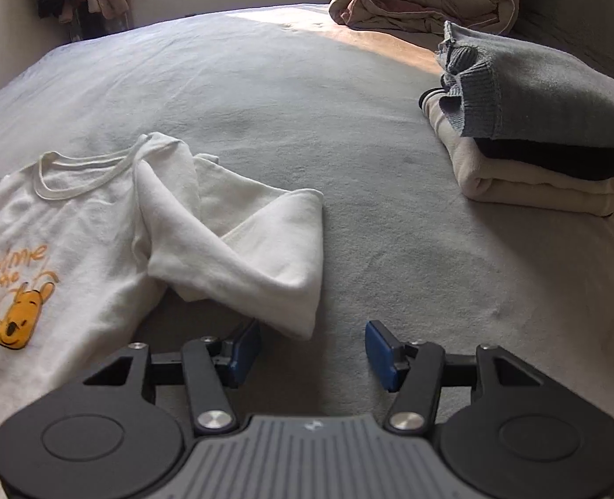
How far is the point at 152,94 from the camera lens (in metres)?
0.411

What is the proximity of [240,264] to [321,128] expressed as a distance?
211mm

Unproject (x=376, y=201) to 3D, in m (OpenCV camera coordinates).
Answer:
(0.050, -0.035, 0.231)

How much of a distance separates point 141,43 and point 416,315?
1.037m

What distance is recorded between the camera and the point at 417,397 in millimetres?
65

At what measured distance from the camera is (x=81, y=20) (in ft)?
4.971

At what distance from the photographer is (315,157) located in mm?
270

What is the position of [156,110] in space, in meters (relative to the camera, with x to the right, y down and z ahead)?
(-0.194, -0.178, 0.364)

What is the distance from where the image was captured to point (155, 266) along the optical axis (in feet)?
0.483

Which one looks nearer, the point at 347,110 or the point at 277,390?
the point at 277,390

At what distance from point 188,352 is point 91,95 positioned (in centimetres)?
59.9

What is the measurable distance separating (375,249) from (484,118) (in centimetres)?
11.5

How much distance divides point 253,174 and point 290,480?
242 millimetres

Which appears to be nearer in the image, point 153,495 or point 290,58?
point 153,495

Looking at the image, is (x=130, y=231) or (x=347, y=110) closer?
(x=130, y=231)

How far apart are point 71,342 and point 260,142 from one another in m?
0.232

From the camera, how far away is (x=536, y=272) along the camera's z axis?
18.6cm

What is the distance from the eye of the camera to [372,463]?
4.6 centimetres

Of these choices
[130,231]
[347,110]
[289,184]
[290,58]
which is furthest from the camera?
[290,58]

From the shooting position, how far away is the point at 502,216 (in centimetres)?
22.4

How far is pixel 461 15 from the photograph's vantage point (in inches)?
23.83

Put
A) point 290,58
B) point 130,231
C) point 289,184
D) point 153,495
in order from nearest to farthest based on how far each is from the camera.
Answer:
point 153,495
point 130,231
point 289,184
point 290,58

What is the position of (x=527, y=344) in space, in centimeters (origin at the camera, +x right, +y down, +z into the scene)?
(12.7, 5.5, 15.3)
